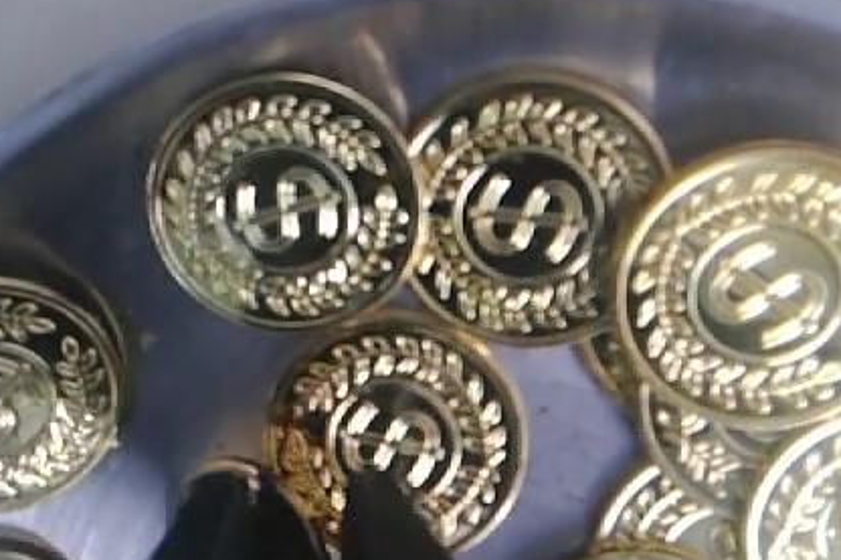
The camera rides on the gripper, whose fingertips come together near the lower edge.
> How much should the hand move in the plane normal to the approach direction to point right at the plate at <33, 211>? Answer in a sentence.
The alignment correction needed for the plate at <33, 211> in the gripper frame is 3.1 centimeters left and 3.9 centimeters up.
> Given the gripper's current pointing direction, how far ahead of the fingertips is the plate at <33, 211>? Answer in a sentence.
The along-axis distance from the fingertips to the plate at <33, 211> works out to 1.2 centimeters.
